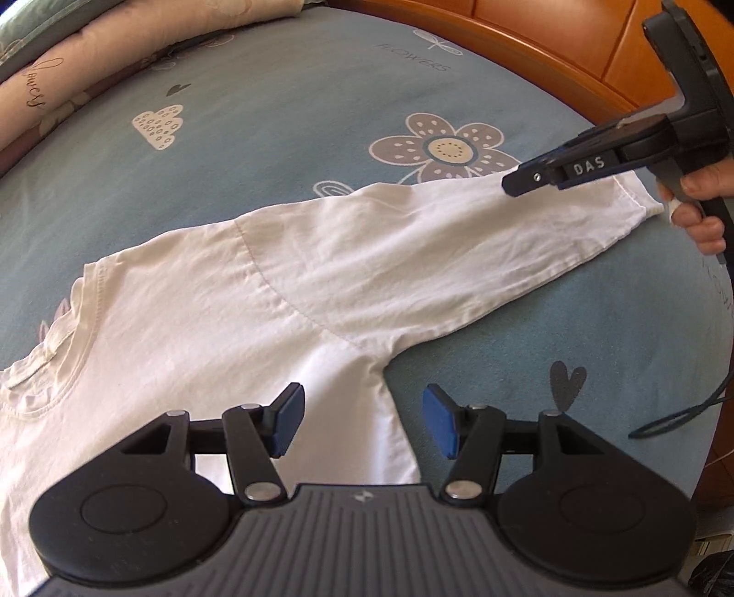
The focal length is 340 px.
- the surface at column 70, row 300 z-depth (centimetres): 22.7
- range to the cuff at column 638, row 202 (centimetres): 29.7
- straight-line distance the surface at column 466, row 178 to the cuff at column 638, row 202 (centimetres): 23.2
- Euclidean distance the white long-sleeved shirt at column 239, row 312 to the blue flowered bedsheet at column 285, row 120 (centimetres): 24.2
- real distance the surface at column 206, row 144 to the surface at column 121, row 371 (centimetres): 25.4
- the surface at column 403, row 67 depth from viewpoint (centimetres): 41.3
